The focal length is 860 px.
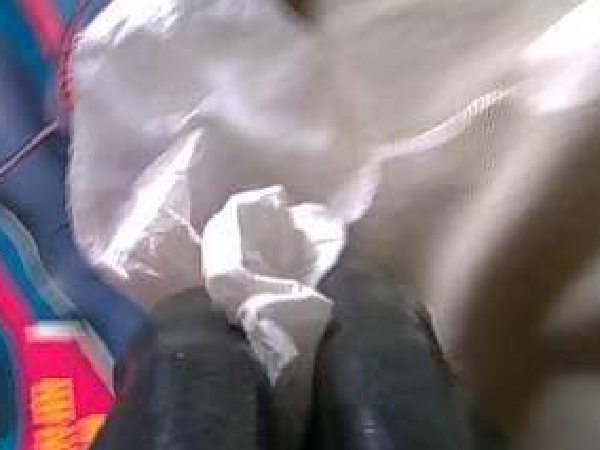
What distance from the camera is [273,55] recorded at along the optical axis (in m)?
0.13

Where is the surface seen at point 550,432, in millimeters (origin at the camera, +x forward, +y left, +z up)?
(97, -29, -24)

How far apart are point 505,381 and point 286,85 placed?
55 millimetres

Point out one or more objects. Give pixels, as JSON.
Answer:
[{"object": "crumpled clear wrapper", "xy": [208, 108]}]

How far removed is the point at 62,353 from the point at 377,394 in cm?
5.6

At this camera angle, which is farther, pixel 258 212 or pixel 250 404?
pixel 258 212

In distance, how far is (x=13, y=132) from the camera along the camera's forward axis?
134 millimetres

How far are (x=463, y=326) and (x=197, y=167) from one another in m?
0.04

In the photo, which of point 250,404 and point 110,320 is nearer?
point 250,404

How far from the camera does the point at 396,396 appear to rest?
0.07m

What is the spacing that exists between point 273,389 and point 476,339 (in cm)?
3.0

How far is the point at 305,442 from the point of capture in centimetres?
7.8

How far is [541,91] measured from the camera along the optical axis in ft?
0.37

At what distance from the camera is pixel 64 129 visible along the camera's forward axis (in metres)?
0.13

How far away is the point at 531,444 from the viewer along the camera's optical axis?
0.10 m

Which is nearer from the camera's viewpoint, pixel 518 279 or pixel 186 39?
pixel 518 279

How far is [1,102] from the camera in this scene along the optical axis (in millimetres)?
137

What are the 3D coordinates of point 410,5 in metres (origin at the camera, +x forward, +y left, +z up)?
(0.127, -0.016, 0.031)
